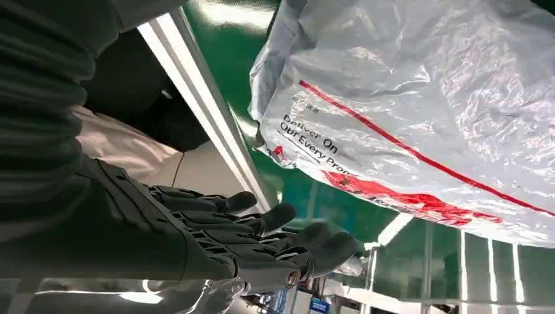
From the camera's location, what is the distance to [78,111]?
2.404 feet

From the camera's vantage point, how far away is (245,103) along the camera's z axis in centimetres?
30.9
